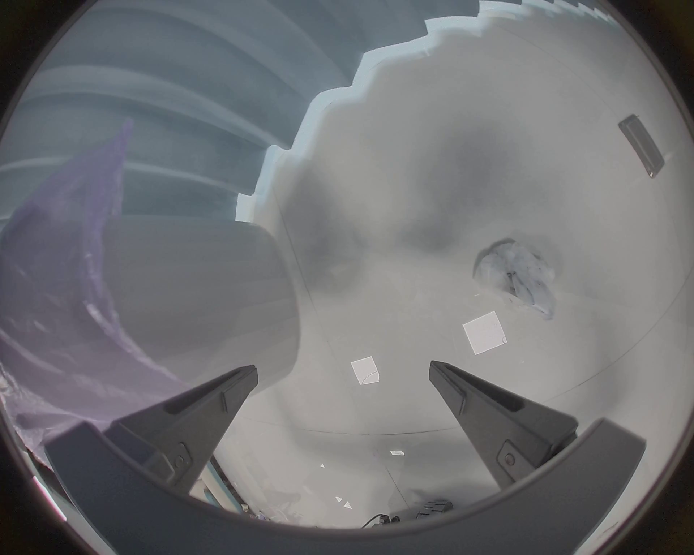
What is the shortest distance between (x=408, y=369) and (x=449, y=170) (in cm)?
35.4

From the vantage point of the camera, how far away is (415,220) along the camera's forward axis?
296mm

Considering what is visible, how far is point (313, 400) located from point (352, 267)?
0.377m

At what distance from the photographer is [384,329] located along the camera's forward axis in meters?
0.341

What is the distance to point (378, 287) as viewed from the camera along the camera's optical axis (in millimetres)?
344

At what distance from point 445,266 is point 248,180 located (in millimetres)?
567

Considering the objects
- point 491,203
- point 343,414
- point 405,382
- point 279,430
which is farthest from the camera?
point 279,430

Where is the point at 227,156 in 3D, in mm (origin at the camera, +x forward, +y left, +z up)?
(402, 324, 330)

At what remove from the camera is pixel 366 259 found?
353 mm

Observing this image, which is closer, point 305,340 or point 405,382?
point 405,382

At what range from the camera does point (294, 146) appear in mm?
461

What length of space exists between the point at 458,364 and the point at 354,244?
287mm

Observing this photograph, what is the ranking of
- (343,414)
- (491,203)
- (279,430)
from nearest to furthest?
1. (491,203)
2. (343,414)
3. (279,430)

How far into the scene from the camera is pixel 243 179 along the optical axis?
471 millimetres

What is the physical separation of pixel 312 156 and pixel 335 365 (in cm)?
51.5

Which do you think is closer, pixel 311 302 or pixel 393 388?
pixel 393 388

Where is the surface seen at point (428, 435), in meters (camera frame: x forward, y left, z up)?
(0.283, -0.163, -0.312)

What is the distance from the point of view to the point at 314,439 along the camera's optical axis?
18.14 inches

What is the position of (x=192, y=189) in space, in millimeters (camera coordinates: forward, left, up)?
(445, 479, 275)

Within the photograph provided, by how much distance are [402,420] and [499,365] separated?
0.718ft

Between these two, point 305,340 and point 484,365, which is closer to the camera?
point 484,365

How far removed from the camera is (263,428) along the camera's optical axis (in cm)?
63.2

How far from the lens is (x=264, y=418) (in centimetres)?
61.6
